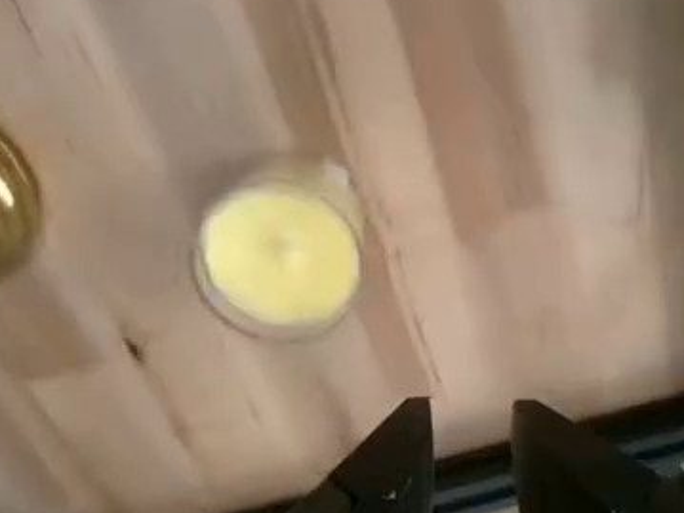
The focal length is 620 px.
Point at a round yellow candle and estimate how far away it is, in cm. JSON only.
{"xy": [279, 239], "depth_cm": 19.1}
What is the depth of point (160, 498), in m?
0.279
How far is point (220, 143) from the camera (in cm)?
20.7
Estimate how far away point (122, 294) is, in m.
0.230
